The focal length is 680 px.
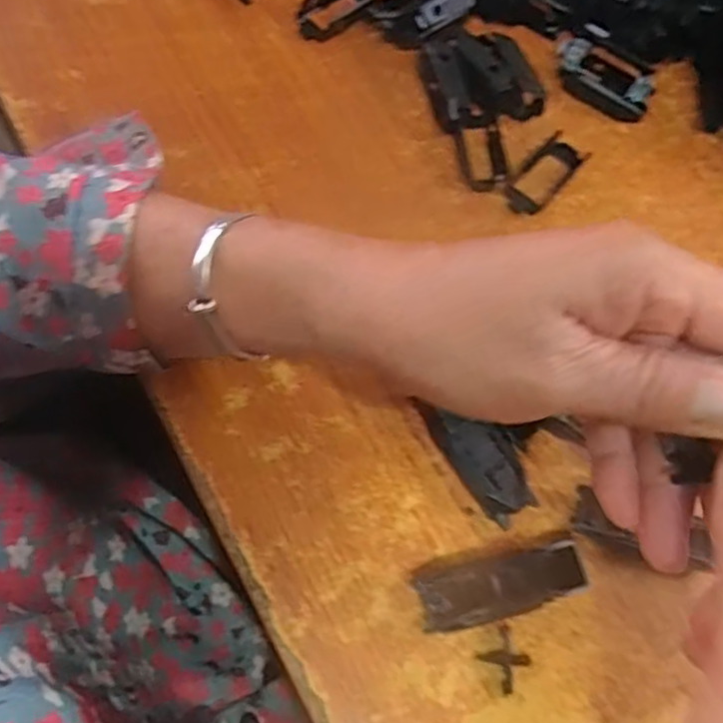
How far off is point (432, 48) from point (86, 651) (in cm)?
32.5

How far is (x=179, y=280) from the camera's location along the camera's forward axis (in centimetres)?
22.2

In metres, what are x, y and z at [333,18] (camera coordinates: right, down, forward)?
(-0.016, -0.189, 0.363)

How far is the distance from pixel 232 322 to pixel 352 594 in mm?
119

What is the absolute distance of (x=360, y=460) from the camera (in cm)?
28.7

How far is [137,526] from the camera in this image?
0.40 m

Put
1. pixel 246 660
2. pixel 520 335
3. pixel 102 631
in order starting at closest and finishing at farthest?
1. pixel 520 335
2. pixel 102 631
3. pixel 246 660

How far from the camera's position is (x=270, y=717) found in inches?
13.89

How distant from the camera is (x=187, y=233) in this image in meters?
0.23

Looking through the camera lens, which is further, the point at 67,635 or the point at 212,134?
the point at 212,134

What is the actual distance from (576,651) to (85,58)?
35.5cm

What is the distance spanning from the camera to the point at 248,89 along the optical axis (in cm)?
34.3

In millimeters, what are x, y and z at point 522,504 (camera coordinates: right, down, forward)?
(65, 58, 284)

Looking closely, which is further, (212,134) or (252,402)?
(212,134)

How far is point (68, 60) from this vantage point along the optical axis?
33.1 cm

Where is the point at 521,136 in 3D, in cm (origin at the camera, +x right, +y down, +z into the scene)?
(8.5, -11.9, 35.8)

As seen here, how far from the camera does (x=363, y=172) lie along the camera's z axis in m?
0.34

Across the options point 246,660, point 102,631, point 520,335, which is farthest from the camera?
point 246,660

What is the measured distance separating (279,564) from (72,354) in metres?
0.11

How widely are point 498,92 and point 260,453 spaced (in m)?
0.22

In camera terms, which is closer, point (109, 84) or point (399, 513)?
point (399, 513)

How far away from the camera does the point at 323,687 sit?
25.7cm

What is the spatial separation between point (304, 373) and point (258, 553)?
0.253 ft
